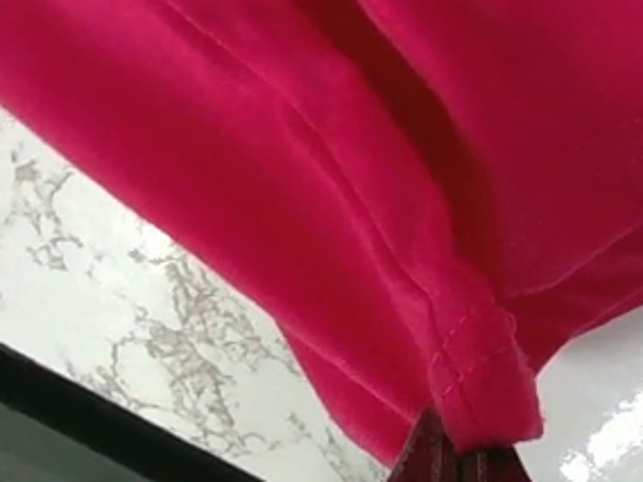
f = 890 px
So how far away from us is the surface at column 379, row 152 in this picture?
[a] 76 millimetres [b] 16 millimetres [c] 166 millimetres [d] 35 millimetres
[c] 166 millimetres
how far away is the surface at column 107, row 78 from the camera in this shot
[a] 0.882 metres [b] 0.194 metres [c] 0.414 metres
[b] 0.194 metres
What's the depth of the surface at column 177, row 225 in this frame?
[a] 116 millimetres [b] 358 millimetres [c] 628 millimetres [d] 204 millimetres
[d] 204 millimetres
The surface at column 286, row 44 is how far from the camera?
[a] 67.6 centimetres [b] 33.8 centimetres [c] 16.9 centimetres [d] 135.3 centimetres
[c] 16.9 centimetres
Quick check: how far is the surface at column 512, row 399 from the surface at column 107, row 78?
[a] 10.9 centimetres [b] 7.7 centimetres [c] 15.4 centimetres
[a] 10.9 centimetres
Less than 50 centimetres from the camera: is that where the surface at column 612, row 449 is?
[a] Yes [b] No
[a] Yes
